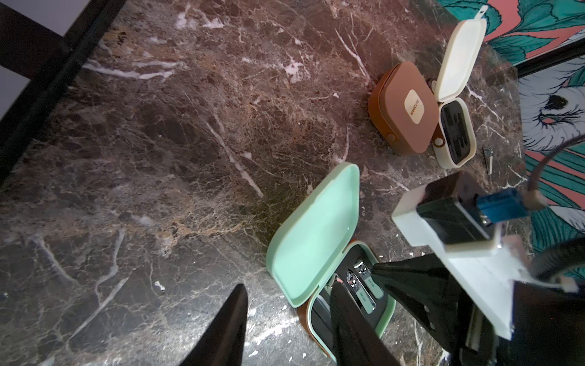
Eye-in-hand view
For the fingertips to be even with the brown case near (x=407, y=127), the arm must advance 21.8 cm.
The mint green case near (x=309, y=245) is positioned to the gripper's right.
In the left-right direction, the brown case near (x=407, y=127) is displaced from the claw by 16.5 cm to the right.
Pointing the TCP at the brown case near (x=407, y=127) means moving it in the image up.
